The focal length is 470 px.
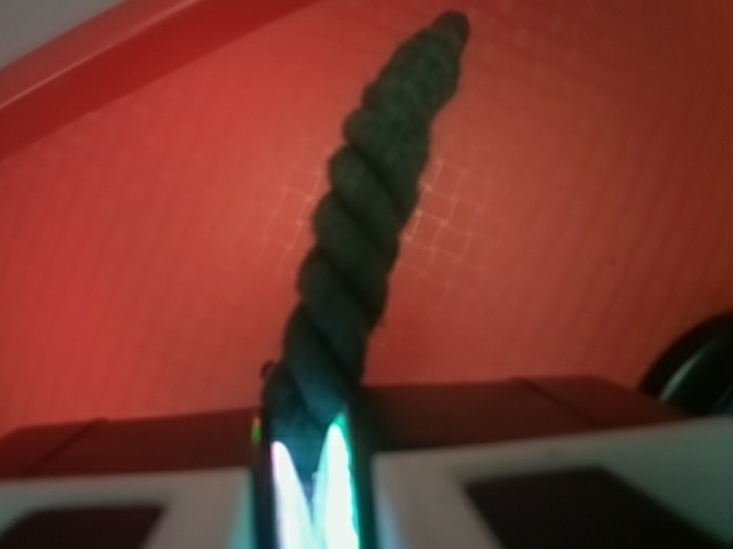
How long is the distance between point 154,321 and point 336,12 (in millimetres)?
109

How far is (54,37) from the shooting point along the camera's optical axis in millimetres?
127

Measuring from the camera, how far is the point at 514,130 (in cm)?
14.3

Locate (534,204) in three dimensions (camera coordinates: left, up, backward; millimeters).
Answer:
(-50, 21, -145)

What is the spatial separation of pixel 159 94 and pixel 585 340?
150 mm

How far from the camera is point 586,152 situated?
5.69 inches

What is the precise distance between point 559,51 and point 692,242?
7.1 cm

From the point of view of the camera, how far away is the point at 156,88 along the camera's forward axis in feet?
0.441

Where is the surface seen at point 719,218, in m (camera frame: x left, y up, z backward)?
(-0.110, 0.017, -0.148)

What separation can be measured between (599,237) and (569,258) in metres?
0.011

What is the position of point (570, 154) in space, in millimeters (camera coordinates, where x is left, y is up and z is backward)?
(-61, 36, -144)

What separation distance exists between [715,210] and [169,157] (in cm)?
16.9

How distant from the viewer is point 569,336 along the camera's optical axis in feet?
0.487

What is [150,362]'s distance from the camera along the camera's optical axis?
141 millimetres

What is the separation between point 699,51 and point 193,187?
0.162 meters

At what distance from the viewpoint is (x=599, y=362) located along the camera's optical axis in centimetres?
14.9

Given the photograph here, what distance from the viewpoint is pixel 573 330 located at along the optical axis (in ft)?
0.487

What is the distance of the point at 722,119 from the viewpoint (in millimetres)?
146
